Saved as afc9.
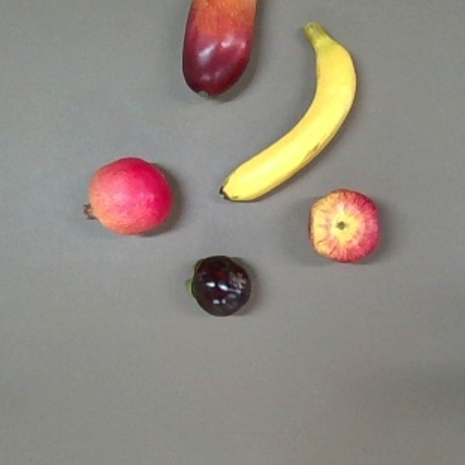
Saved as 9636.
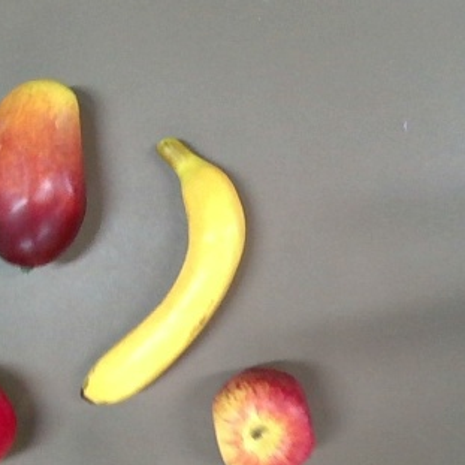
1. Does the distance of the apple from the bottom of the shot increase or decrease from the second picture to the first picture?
increase
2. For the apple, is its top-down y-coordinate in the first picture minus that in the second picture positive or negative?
negative
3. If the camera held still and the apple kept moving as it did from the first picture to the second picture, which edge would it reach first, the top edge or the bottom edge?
the bottom edge
